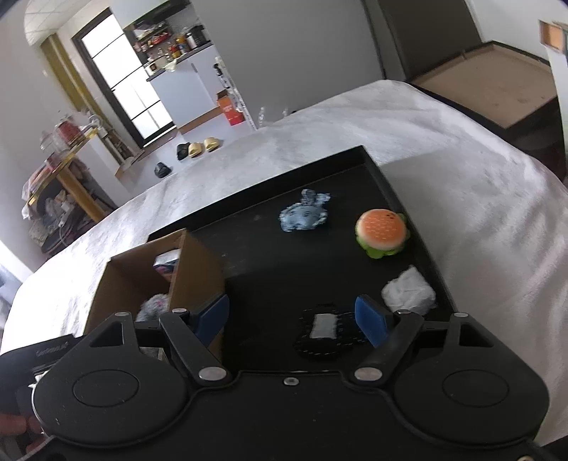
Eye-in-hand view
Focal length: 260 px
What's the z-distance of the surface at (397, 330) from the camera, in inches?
About 3.1 inches
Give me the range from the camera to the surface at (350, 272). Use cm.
About 27.0 centimetres
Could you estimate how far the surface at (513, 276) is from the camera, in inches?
About 7.3 inches
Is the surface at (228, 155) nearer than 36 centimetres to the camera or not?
No
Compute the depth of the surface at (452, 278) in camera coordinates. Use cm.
About 21.5 centimetres
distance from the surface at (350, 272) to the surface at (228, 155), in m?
About 0.449 metres
